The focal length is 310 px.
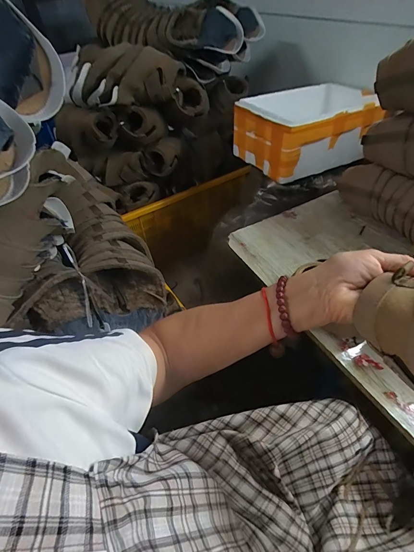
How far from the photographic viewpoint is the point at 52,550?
0.491 feet

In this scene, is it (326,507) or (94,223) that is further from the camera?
(94,223)

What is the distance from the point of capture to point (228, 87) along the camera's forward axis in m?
1.165

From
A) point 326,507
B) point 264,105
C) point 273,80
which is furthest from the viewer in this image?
point 273,80

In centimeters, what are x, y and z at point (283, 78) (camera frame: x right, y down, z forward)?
(38.1, -98.7, 155.7)

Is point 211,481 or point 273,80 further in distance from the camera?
point 273,80

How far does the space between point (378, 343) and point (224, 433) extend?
0.288 meters

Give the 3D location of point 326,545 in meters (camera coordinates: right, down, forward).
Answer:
(0.164, 0.367, 0.424)

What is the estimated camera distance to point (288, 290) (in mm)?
319

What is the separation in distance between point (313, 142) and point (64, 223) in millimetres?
690

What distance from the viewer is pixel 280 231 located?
820 mm

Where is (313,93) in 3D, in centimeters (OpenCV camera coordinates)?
(37.5, -64.4, 109.5)

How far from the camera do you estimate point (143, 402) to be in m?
0.298

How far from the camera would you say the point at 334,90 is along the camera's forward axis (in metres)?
1.108

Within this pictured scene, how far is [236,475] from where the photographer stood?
0.441 metres

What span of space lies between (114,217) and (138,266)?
0.214 meters

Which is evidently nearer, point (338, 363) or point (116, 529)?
point (116, 529)

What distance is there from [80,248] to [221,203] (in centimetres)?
89.1

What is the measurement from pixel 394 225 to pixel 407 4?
1.218 m

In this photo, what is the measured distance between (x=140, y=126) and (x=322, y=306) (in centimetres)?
99.9

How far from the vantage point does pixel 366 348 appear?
55.2cm

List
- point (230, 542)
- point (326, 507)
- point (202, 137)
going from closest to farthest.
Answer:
point (230, 542) → point (326, 507) → point (202, 137)

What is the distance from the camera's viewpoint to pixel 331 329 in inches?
22.97
